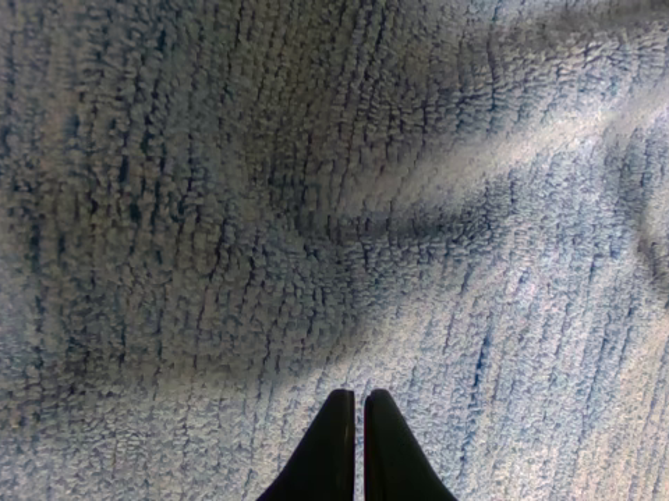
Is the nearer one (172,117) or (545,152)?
(172,117)

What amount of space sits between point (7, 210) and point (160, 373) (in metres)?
0.044

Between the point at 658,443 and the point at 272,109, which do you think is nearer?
the point at 272,109

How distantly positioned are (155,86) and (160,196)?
21 millimetres

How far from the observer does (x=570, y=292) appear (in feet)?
0.454

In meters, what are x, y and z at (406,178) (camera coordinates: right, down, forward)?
(0.018, -0.018, 0.111)

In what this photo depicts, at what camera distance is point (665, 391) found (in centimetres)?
16.9

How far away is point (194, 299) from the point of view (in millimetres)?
100

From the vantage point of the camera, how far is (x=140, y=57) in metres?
0.087

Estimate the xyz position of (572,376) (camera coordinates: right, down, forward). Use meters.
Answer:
(0.080, 0.042, 0.147)

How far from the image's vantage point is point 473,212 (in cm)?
11.9

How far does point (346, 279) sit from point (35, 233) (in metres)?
0.065

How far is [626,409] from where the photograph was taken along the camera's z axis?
162 mm

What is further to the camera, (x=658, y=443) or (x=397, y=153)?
(x=658, y=443)

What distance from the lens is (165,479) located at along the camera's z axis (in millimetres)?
106

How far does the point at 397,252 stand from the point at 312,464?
62 mm

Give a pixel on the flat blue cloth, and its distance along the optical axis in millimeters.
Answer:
(324, 181), 104 millimeters

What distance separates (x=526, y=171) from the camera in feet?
0.405
